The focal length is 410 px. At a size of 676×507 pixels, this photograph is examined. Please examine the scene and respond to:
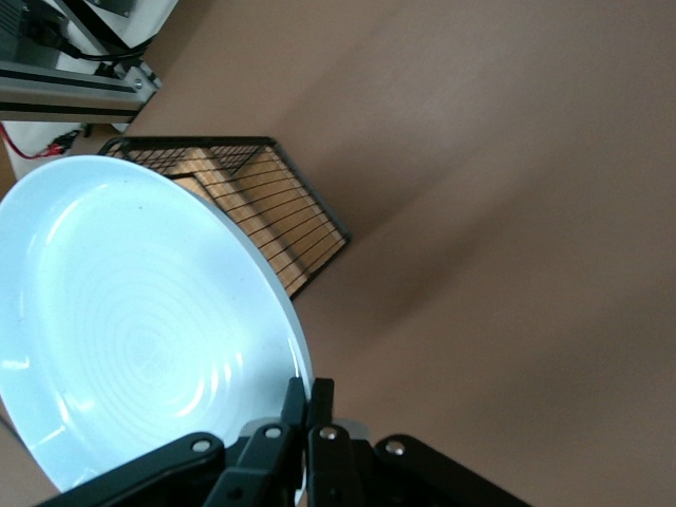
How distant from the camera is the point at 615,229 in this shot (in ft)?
1.389

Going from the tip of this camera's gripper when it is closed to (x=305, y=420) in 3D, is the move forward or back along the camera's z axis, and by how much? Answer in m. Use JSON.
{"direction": "back", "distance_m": 0.035}

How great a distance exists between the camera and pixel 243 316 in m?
0.171

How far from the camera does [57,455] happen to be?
0.676 ft

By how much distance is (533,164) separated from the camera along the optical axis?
1.398 ft

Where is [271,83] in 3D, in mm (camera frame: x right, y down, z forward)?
(-80, -199, 473)

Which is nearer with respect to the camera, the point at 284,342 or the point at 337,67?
the point at 284,342

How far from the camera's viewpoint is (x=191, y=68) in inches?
19.38

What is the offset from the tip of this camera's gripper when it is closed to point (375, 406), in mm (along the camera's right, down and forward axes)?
(58, 147, 395)

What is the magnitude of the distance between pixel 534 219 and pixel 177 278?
38.8 cm

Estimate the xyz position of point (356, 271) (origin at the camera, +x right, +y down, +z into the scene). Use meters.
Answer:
(0.020, 0.021, 0.511)

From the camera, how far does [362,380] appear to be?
55.2cm

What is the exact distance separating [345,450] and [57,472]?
0.591ft

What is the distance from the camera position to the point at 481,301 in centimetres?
48.1

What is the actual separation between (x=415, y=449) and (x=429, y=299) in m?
0.398

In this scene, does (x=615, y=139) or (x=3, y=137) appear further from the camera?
(x=3, y=137)

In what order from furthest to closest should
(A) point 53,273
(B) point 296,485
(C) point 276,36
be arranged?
(C) point 276,36 > (A) point 53,273 > (B) point 296,485

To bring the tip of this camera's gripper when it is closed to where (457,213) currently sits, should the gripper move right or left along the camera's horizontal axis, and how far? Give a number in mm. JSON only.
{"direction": "right", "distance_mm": 143}

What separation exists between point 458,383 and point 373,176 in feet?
0.923

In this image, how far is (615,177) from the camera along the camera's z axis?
410 mm

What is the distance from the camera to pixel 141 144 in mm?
303

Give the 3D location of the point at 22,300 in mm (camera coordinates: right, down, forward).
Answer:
(-159, 23, 202)

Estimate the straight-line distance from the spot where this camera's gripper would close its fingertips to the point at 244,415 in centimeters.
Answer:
3.9

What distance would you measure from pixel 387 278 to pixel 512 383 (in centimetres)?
20.1

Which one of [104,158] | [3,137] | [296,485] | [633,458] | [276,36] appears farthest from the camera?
[3,137]

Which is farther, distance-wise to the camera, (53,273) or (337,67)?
(337,67)

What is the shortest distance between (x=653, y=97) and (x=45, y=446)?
540 mm
